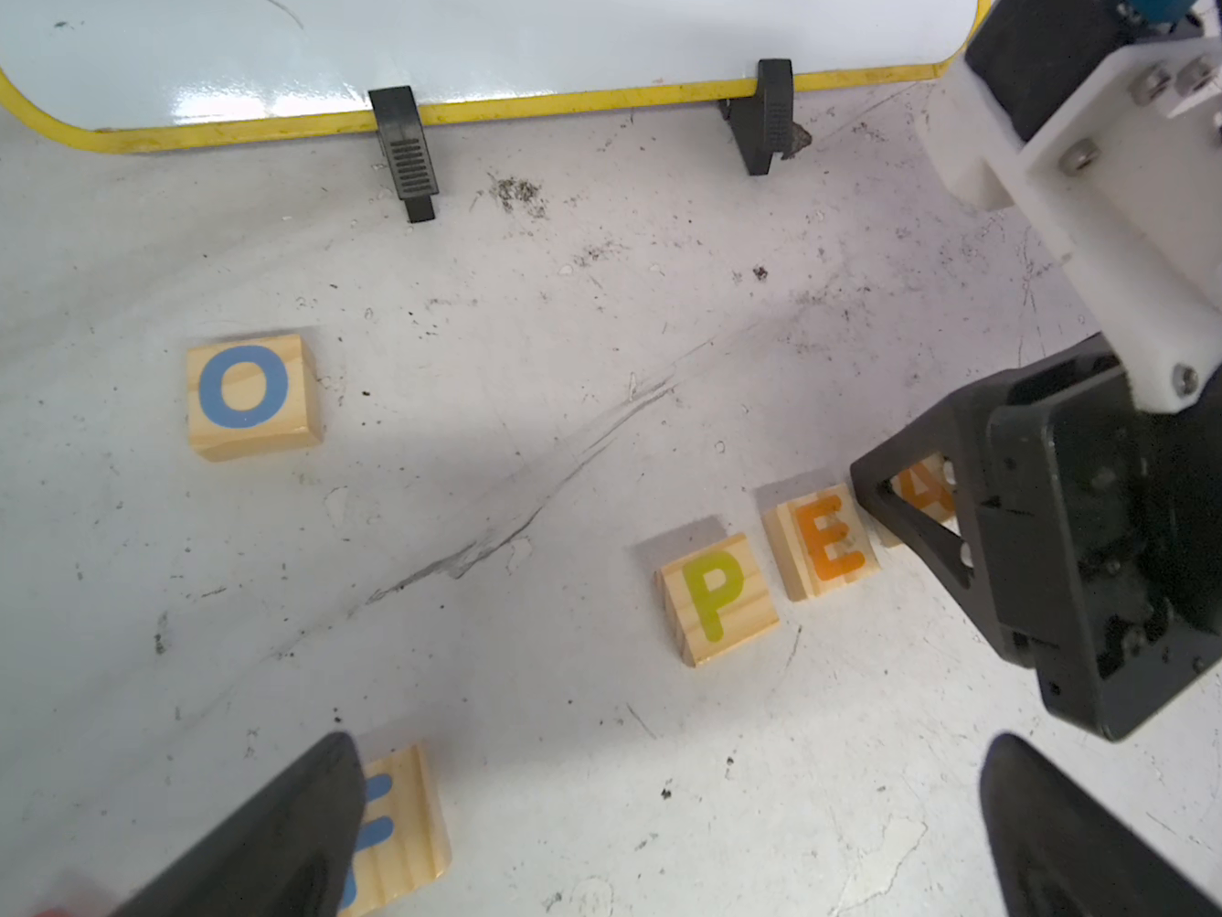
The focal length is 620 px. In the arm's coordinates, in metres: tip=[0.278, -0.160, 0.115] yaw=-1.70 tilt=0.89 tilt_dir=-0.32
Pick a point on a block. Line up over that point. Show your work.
Block: at (252, 380)
Where the gripper would land: (605, 738)
Gap right in the picture ≈ -0.109 m
Gap up in the picture ≈ 0.090 m
Picture right, in the arm's axes = (cos(yaw), sin(yaw)) = (cos(-1.70), sin(-1.70)) = (-0.129, -0.992)
Picture up, in the arm's axes = (-sin(yaw), cos(yaw)) = (0.992, -0.129)
Move = gap right × picture right + gap up × picture up = -0.109 × (-0.129, -0.992) + 0.090 × (0.992, -0.129) = (0.103, 0.097) m
Goal = tip + move = (0.278, -0.160) + (0.103, 0.097) = (0.381, -0.063) m
Distance to move = √(0.103² + 0.097²) = 0.141 m
Lined up before the move (within 0.02 m)? 0.141 ≥ 0.02, so no
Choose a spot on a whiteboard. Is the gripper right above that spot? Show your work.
Whiteboard: at (185, 4)
Where the gripper would land: (605, 738)
Gap right in the picture ≈ -0.138 m
Gap up in the picture ≈ 0.186 m
Picture right, in the arm's axes = (cos(yaw), sin(yaw)) = (cos(-1.70), sin(-1.70)) = (-0.129, -0.992)
Picture up, in the arm's axes = (-sin(yaw), cos(yaw)) = (0.992, -0.129)
Move = gap right × picture right + gap up × picture up = -0.138 × (-0.129, -0.992) + 0.186 × (0.992, -0.129) = (0.202, 0.113) m
Goal = tip + move = (0.278, -0.160) + (0.202, 0.113) = (0.480, -0.047) m
Distance to move = √(0.202² + 0.113²) = 0.231 m
Lined up (within 0.02 m)? 0.231 ≥ 0.02, so no
